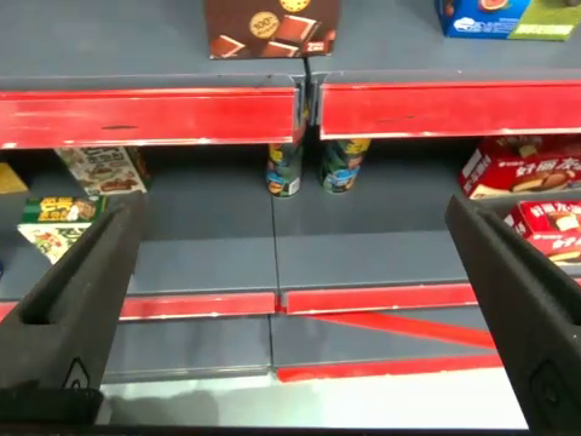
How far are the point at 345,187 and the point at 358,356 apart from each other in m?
0.405

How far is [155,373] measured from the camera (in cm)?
84.1

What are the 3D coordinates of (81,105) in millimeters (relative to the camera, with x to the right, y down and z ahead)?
(-144, -77, 266)

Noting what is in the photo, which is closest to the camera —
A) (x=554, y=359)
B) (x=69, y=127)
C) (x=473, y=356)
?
(x=554, y=359)

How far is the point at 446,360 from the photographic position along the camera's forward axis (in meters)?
0.883

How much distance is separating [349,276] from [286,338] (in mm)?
338

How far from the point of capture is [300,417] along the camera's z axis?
2.791ft

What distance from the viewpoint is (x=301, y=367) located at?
852 millimetres

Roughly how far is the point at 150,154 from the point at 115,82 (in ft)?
1.536

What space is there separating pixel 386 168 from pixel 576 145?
289 mm

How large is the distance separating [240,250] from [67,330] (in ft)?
1.838

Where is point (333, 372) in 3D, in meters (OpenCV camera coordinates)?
(0.094, 0.340, 0.878)

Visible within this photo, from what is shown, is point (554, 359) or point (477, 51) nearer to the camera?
point (554, 359)

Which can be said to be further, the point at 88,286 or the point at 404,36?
the point at 404,36

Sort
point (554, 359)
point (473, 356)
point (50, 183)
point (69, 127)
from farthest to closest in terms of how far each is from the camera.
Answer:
point (473, 356) → point (50, 183) → point (69, 127) → point (554, 359)

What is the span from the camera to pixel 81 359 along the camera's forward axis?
0.078 m

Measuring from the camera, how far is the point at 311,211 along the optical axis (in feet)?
2.205

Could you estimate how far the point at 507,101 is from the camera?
309mm

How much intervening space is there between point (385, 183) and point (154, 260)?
0.412 metres

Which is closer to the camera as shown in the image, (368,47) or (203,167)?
(368,47)

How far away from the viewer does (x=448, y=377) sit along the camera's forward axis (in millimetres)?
926

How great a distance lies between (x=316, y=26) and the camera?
282mm

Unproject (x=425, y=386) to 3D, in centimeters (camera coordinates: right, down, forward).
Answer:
(31.0, 38.9, 92.5)
